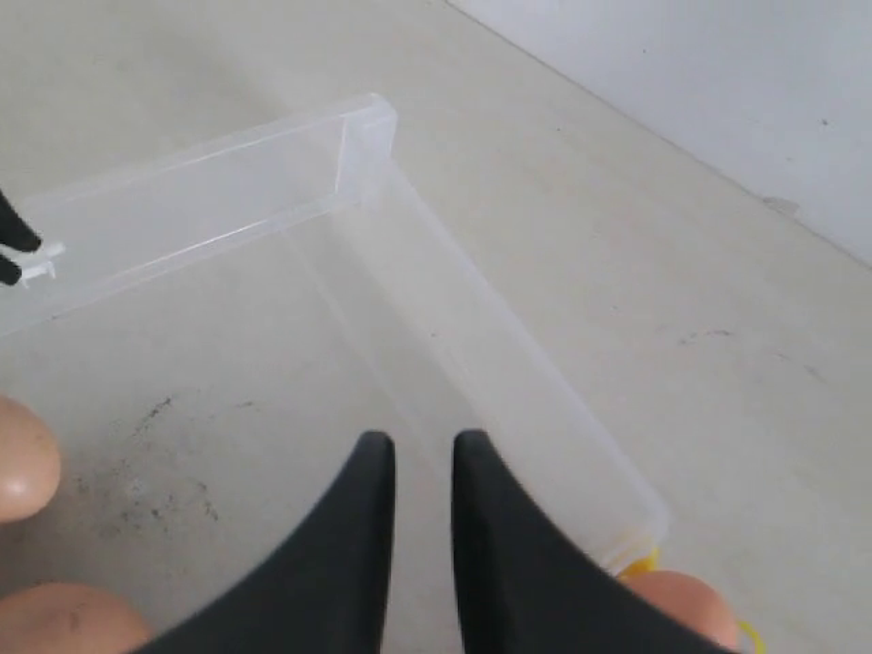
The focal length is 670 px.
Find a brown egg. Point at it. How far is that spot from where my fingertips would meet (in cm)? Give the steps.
Where the fingertips would meet: at (431, 474), depth ≈ 12.0 cm
Brown egg: at (29, 446), depth ≈ 24.3 cm
Ahead = object depth - fingertip depth = 24.3 - 12.0 = 12.3 cm
Right of the fingertips ≈ -14.5 cm
Down from the fingertips ≈ 2.2 cm
Straight-line distance = √(ahead² + right² + down²) = √(12.3² + (-14.5)² + 2.2²) = 19.1 cm
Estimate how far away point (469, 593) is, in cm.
9.3
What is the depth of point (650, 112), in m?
0.502
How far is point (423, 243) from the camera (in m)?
0.390
